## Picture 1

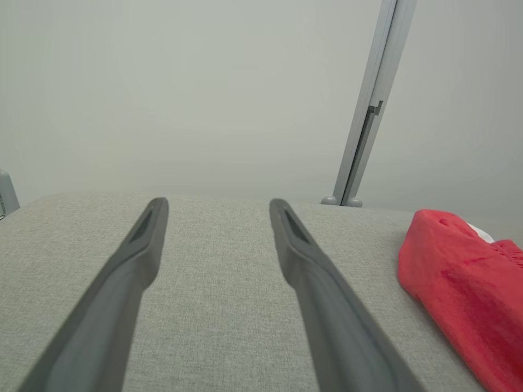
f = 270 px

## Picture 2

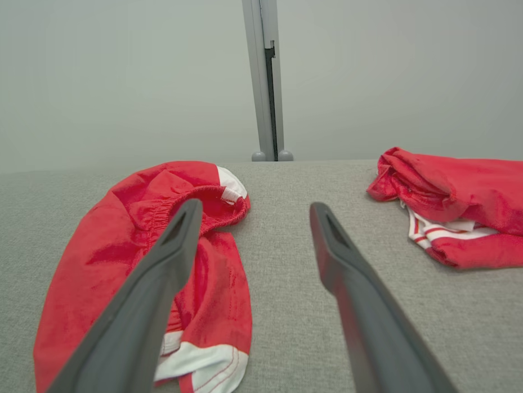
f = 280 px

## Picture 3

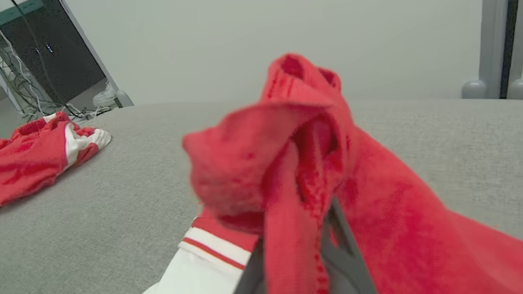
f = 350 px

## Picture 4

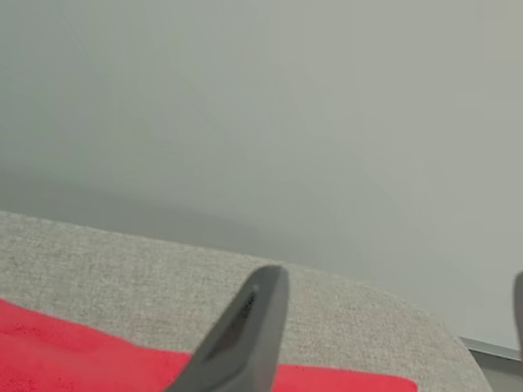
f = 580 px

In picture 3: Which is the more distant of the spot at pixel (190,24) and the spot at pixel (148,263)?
the spot at pixel (190,24)
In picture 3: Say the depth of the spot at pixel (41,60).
186.6 centimetres
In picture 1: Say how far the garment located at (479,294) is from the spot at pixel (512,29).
68.2 centimetres
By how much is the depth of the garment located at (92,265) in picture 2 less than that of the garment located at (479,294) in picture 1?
3.4 centimetres
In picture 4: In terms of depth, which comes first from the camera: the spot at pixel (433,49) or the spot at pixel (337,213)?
the spot at pixel (433,49)
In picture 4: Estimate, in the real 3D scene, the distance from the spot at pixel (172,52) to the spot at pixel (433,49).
19.9 centimetres
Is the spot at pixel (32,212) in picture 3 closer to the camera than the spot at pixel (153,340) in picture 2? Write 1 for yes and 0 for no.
0
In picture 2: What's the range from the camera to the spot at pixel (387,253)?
24.9 centimetres
